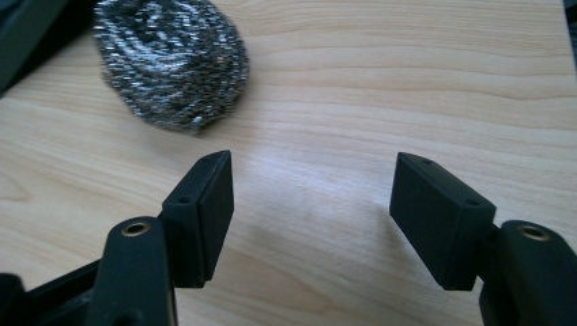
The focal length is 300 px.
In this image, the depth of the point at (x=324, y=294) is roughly 10.3 centimeters.
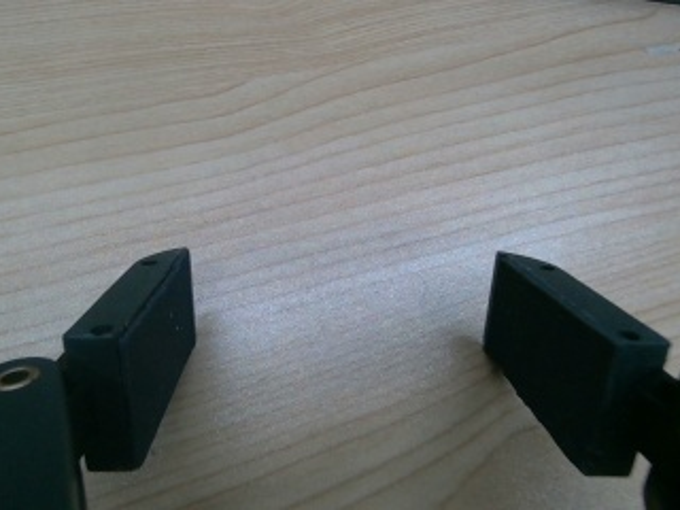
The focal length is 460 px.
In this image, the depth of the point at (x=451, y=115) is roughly 15.0 centimeters.
